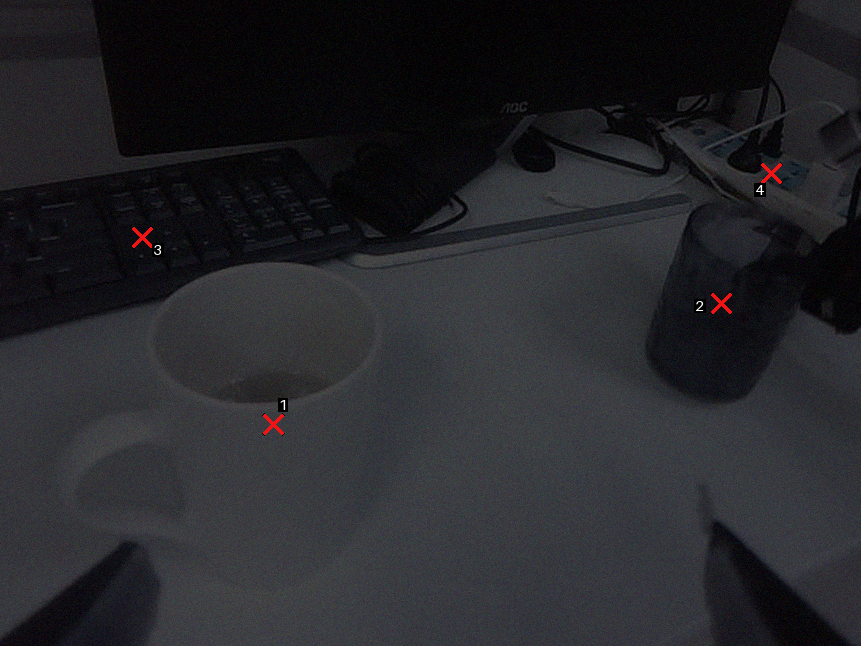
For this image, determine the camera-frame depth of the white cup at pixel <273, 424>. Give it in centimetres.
25.1 cm.
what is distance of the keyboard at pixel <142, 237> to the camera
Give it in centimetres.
46.5 cm.
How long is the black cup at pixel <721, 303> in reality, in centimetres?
11.9 cm.
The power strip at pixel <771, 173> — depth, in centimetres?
77.6 cm.
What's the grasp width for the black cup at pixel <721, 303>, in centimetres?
7.1 cm.
